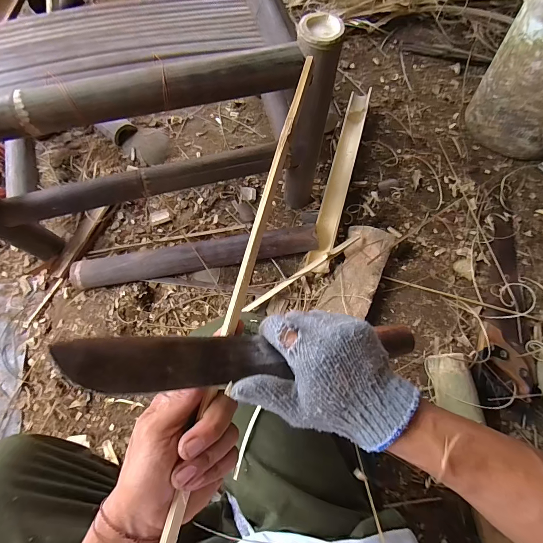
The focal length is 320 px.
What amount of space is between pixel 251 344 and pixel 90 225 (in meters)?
0.70

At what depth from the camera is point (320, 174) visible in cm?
84.5

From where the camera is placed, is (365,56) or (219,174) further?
(365,56)

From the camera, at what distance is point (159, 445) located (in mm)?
224

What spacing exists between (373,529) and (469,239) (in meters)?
0.66

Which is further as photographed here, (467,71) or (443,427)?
(467,71)

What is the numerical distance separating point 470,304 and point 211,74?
683 millimetres

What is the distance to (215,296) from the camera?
73.7cm

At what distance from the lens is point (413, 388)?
0.916 ft

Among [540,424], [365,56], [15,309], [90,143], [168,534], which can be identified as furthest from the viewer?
[365,56]

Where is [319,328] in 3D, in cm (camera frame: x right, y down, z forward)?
(4.1, 4.9, 27.4)

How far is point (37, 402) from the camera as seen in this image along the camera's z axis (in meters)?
0.67

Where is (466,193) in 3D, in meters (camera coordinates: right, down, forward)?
(0.492, -0.196, 0.805)

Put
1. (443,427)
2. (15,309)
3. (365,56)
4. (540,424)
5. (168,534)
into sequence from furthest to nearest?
(365,56) > (15,309) > (540,424) > (443,427) > (168,534)

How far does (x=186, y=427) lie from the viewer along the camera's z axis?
0.784 ft

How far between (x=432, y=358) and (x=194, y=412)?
1.833 ft

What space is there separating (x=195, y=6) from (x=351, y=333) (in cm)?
58.6

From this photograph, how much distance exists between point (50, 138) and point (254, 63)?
0.74 m

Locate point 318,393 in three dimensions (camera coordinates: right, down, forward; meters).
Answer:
(0.037, 0.097, 0.253)

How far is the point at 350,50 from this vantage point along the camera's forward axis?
1.00 m

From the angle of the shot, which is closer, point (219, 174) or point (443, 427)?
point (443, 427)

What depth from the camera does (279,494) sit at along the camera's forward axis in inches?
13.96

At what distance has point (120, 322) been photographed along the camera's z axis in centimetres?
72.5
